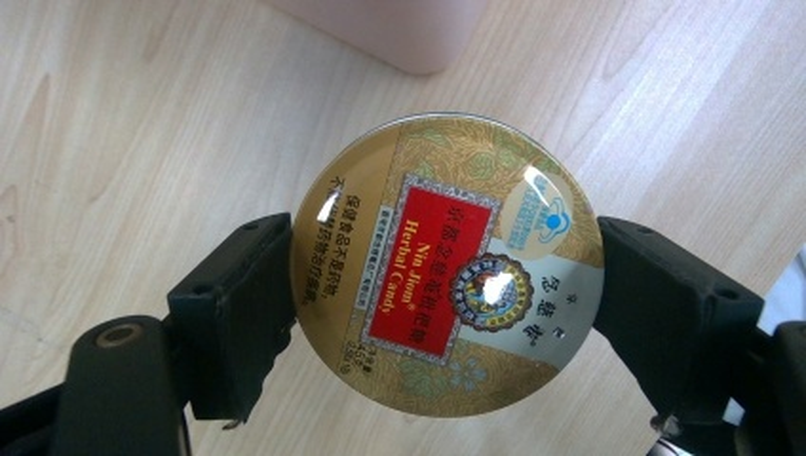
The camera depth at the round gold candy tin is 3.4 in.
The real-world width of the round gold candy tin is close to 2.6 in.
